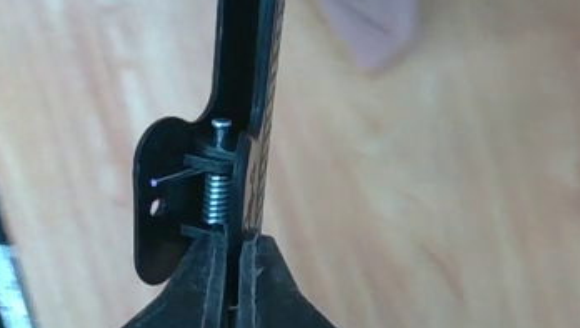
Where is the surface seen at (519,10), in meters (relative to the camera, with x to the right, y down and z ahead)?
(0.092, -0.062, 0.298)

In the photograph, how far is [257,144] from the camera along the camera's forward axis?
0.146 meters

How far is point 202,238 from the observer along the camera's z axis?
140mm

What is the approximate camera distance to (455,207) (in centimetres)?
30.7

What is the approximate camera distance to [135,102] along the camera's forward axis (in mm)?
308

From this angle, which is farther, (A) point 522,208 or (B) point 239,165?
(A) point 522,208

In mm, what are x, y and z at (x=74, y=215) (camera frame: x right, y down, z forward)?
(-97, 23, 314)

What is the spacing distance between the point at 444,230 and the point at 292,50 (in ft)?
0.325

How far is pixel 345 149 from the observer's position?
0.306m

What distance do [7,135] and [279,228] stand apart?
129 mm

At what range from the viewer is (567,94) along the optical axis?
300mm

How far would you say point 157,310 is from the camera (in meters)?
0.101

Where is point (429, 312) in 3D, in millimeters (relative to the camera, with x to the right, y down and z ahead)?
(59, 64, 312)

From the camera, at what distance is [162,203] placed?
0.143 m

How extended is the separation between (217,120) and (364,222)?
17.5 cm

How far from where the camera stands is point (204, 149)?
14.4 cm

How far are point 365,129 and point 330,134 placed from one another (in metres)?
0.015

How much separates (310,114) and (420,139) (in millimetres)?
47

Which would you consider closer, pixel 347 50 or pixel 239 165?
pixel 239 165

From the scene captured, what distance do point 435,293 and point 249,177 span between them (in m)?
0.189

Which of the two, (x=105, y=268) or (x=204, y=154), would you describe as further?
(x=105, y=268)
